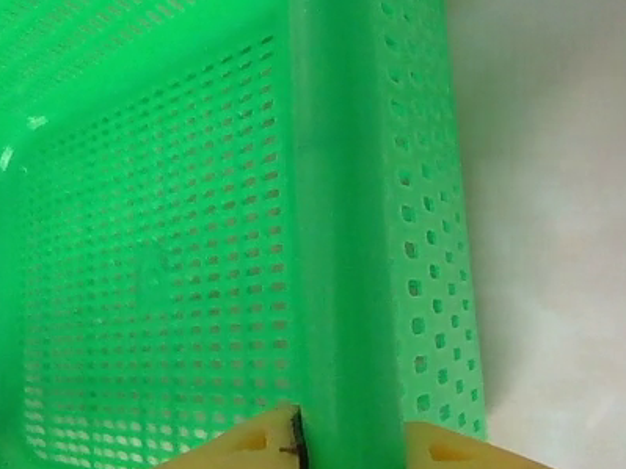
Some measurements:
The distance from the camera to point (170,435) comes out to 25.3cm.
The camera sees point (2,105) at a depth of 31.3cm.
Relative to the camera, point (532,411) sits at a depth of 18.0cm.
The depth of point (617,341) is 16.2cm.
From the viewpoint of this photo, point (116,449) is 27.9cm away.
